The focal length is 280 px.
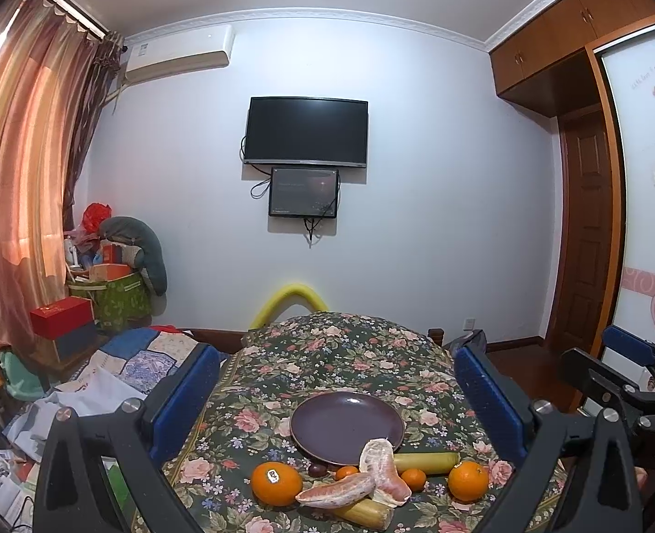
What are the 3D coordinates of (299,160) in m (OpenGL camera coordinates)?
(-0.163, 0.614, -1.556)

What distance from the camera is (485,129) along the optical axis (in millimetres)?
1665

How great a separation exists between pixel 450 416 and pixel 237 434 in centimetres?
40.0

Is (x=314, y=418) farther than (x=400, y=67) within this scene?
No

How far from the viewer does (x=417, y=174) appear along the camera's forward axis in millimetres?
1689

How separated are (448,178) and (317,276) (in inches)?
43.00

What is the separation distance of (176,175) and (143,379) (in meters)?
1.320

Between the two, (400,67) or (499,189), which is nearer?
(400,67)

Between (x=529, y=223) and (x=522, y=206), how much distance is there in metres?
0.157

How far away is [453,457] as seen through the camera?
0.314 metres

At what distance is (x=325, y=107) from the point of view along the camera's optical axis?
1518 millimetres

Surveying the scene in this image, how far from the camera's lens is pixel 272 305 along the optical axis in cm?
172.1

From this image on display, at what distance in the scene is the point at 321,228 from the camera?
1.702 m

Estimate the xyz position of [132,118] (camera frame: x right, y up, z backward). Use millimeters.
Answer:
(-1435, 1066, -1481)

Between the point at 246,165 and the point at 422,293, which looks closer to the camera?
the point at 246,165

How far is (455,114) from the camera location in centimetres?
163.7

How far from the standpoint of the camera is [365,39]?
151.1 centimetres
